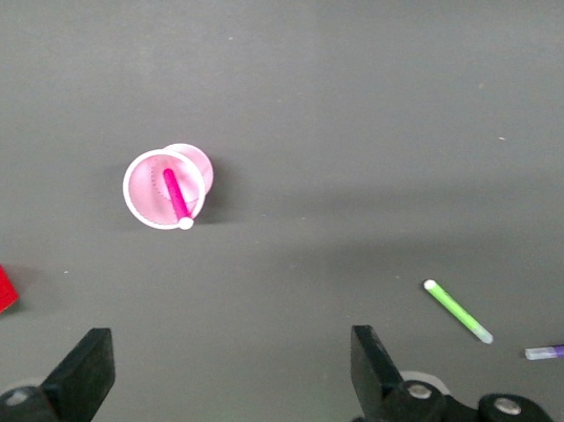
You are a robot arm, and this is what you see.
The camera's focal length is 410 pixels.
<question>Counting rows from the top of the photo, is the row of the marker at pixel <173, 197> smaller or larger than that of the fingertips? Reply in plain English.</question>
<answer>The row number is smaller for the marker at pixel <173, 197>.</answer>
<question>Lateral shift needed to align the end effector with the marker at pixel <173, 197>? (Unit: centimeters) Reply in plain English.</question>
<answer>The arm's lateral step to align the jaws with the marker at pixel <173, 197> is 8.8 cm left.</answer>
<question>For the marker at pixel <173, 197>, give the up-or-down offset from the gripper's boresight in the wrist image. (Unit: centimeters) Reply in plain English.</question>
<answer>In the gripper frame, the vertical correction needed to align with the marker at pixel <173, 197> is 3.8 cm up.</answer>
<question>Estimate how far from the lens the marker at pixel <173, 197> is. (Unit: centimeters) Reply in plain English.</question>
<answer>The depth of the marker at pixel <173, 197> is 46.6 cm.</answer>
